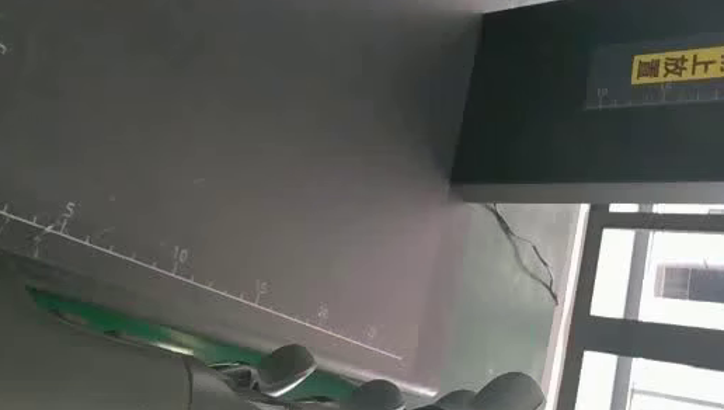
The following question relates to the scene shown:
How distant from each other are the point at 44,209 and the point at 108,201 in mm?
24

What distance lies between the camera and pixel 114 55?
229 mm

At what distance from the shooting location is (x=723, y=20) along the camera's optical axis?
361mm

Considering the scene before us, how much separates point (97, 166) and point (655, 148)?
30.6 centimetres

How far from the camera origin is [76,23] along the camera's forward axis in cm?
21.7

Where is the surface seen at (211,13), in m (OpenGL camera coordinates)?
(-0.064, 0.082, -0.266)

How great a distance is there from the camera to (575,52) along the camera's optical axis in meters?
0.414

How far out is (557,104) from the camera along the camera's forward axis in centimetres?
40.9

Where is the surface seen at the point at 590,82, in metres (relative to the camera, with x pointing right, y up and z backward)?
(0.151, 0.081, -0.399)

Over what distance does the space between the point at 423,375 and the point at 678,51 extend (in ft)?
0.875

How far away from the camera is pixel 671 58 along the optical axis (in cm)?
37.2

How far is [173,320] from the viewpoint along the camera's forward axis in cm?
25.2

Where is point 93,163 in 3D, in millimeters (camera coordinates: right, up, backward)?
(-97, 15, -223)

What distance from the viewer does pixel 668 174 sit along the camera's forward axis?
35.0cm

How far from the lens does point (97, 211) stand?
0.224 metres

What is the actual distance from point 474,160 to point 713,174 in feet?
0.504
